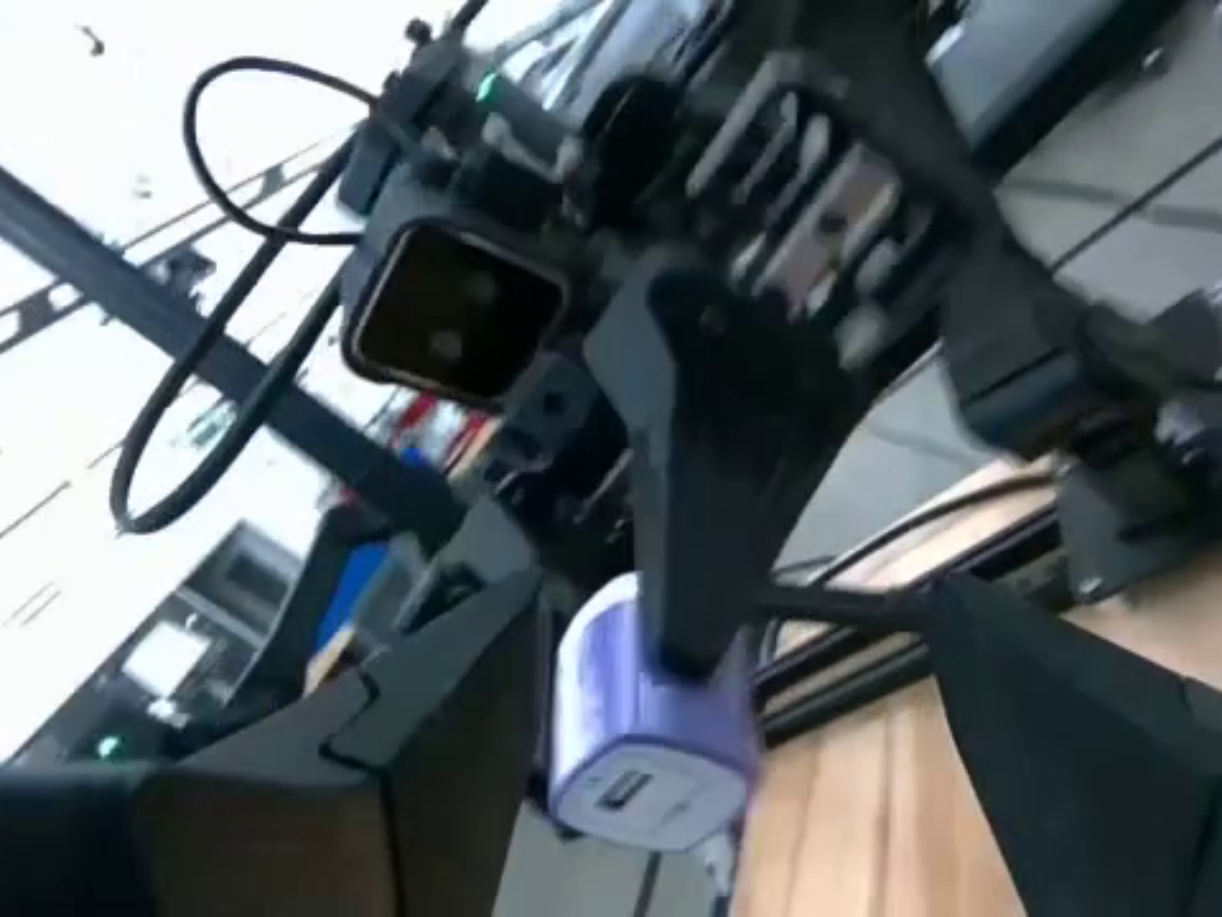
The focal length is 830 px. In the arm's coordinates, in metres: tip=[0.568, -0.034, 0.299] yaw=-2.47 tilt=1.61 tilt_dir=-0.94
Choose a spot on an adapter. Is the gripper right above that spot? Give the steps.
Adapter: at (653, 727)
Where the gripper would land: below the image
Gap right in the image ≈ -0.025 m
Gap up in the image ≈ 0.004 m
Image right, in the arm's axes = (cos(yaw), sin(yaw)) = (cos(-2.47), sin(-2.47)) = (-0.783, -0.622)
Image up, in the arm's axes = (-sin(yaw), cos(yaw)) = (0.622, -0.783)
Move = gap right · image right + gap up · image up = -0.025 · (-0.783, -0.622) + 0.004 · (0.622, -0.783) = (0.022, 0.012) m
Target = tip + move = (0.568, -0.034) + (0.022, 0.012) = (0.590, -0.022) m
Length of the move = √(0.022² + 0.012²) = 0.025 m
Lined up (within 0.02 m)? 0.025 ≥ 0.02, so no
